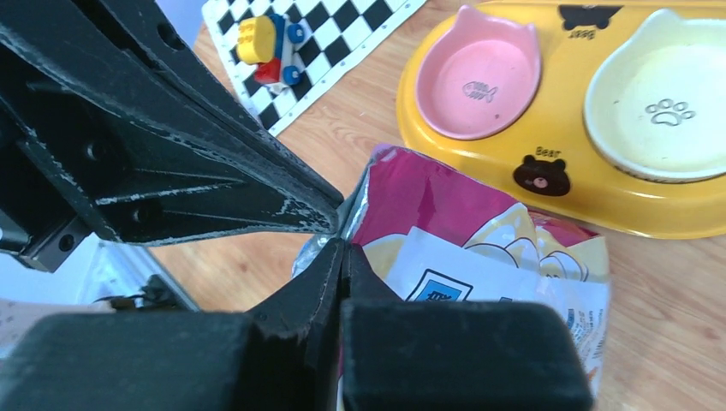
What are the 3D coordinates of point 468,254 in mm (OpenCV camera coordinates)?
(48, 23, 163)

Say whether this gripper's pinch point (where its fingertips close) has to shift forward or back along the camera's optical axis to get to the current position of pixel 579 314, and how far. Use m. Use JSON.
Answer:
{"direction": "forward", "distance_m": 0.064}

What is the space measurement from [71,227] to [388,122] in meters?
0.390

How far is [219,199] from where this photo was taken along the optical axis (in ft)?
0.440

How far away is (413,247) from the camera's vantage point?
0.502 ft

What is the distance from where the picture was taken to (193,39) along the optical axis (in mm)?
704

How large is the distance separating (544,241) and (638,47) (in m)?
0.228

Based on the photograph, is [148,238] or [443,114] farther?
[443,114]

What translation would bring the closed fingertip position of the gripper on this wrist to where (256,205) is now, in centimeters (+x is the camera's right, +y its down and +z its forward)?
(-3.1, -1.7, -1.7)

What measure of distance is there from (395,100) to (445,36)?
0.335ft

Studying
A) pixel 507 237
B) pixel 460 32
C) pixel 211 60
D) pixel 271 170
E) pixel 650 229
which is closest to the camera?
pixel 271 170

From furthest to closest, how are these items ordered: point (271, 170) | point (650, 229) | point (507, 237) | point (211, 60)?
point (211, 60) > point (650, 229) > point (507, 237) > point (271, 170)

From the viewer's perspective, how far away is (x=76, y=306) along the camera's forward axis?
0.471 metres

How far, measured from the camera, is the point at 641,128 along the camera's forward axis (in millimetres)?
311

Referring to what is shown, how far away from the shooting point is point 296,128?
1.808 ft

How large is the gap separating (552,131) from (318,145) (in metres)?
0.304

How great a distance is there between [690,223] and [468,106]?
0.727 ft

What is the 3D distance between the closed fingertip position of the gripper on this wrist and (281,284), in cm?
42.1

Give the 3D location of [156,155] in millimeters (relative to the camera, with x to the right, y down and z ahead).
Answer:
(-67, -16, 121)

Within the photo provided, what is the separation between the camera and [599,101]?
1.052 feet

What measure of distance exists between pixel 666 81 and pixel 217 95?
1.203 ft

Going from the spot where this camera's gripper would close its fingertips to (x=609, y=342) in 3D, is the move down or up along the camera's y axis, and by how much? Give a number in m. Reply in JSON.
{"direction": "down", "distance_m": 0.110}

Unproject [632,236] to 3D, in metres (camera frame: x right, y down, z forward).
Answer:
(0.251, 0.031, 0.335)

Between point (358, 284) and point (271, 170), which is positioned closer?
point (358, 284)

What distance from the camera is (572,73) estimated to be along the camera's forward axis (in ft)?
1.092

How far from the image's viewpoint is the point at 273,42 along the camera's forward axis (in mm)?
521

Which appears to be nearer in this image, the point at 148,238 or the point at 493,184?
the point at 148,238
